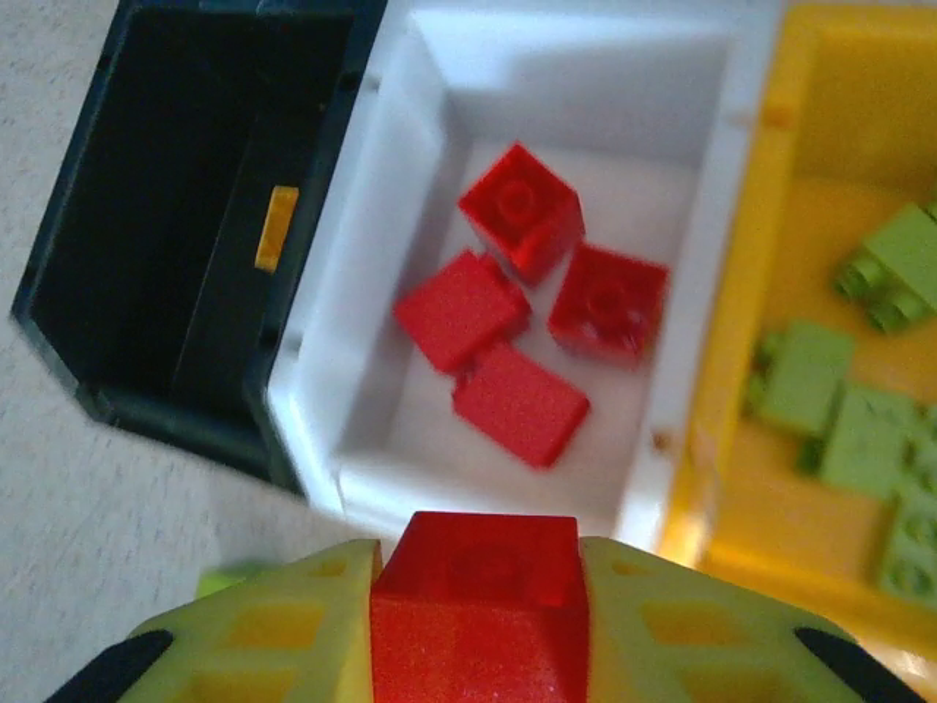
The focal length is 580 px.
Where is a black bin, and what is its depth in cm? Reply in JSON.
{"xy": [220, 103], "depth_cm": 27.2}
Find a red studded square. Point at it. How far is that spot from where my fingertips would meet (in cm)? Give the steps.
Where the fingertips would meet: at (479, 570), depth ≈ 9.3 cm
Red studded square: at (524, 213), depth ≈ 20.3 cm
Forward = object depth - fingertip depth = 20.3 - 9.3 = 11.0 cm
Right of the fingertips ≈ 1.8 cm
Down from the fingertips ≈ -8.6 cm
Straight-line distance = sqrt(forward^2 + right^2 + down^2) = sqrt(11.0^2 + 1.8^2 + (-8.6)^2) = 14.1 cm
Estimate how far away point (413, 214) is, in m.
0.221
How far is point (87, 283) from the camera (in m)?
0.231
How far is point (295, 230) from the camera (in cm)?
18.5
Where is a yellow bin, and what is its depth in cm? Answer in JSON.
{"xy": [844, 150], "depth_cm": 19.1}
